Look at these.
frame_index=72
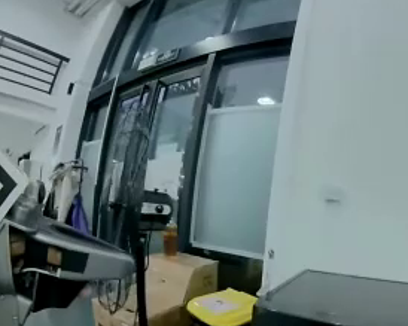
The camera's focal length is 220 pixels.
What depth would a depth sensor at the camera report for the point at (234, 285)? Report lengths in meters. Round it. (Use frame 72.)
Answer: ~1.9 metres.
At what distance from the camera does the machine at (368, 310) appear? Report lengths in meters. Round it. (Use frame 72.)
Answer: ~0.4 metres.
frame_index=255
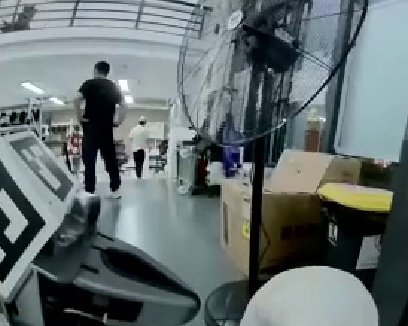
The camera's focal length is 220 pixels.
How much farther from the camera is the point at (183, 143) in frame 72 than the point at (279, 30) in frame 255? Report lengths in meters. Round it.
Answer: 1.7 metres.
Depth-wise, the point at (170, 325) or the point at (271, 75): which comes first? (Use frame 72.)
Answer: The point at (170, 325).
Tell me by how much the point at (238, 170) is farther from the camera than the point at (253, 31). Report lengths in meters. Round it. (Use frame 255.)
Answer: ~1.0 metres.
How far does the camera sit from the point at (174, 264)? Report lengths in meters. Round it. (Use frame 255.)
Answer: ~1.3 metres.
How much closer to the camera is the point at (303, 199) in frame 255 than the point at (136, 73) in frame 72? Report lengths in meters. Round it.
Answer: 2.1 metres.
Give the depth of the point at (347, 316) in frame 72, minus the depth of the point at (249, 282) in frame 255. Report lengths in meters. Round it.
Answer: -0.5 metres.
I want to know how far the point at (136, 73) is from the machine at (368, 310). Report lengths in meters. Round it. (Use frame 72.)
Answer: ~3.4 metres.
